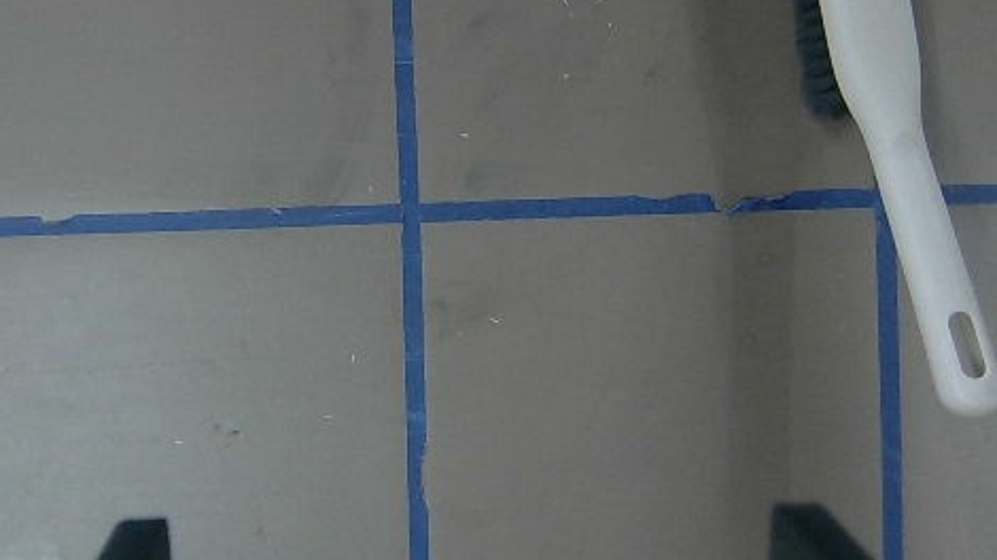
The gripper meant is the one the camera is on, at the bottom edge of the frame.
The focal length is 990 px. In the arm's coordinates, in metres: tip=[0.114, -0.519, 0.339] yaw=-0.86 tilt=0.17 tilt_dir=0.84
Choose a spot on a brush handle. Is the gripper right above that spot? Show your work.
Brush handle: pixel (964, 365)
Spot straight below the gripper: (437, 337)
Gap right in the image ≈ 0.217 m
Gap up in the image ≈ -0.009 m
Image right, in the arm's axes = (cos(yaw), sin(yaw)) = (cos(-0.86), sin(-0.86)) = (0.652, -0.758)
Image up, in the arm's axes = (-sin(yaw), cos(yaw)) = (0.758, 0.652)
Move = gap right × image right + gap up × image up = 0.217 × (0.652, -0.758) + (-0.009) × (0.758, 0.652) = (0.135, -0.170) m
Target = tip + move = (0.114, -0.519) + (0.135, -0.170) = (0.249, -0.689) m
Distance to move = √(0.135² + (-0.170)²) = 0.217 m
Lined up (within 0.02 m)? 0.217 ≥ 0.02, so no
